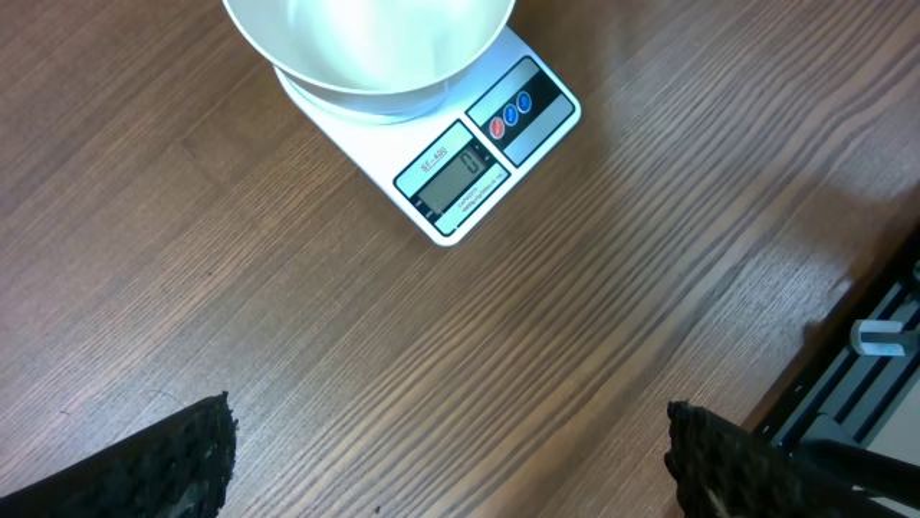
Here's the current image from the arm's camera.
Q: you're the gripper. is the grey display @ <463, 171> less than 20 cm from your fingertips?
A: no
